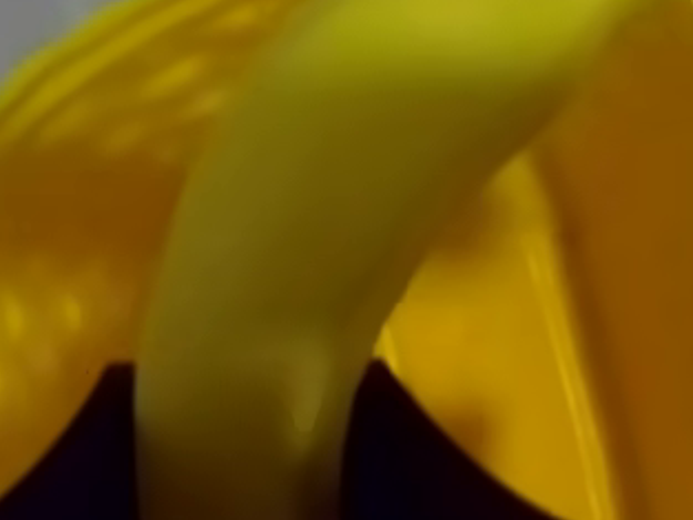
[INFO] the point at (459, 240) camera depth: 11 in.
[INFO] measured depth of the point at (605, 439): 10 in.
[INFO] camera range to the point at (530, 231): 11 in.
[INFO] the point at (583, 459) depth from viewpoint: 10 in.
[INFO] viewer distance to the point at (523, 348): 11 in.
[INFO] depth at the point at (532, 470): 10 in.
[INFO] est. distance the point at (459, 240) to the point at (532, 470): 3 in.
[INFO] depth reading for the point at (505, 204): 11 in.
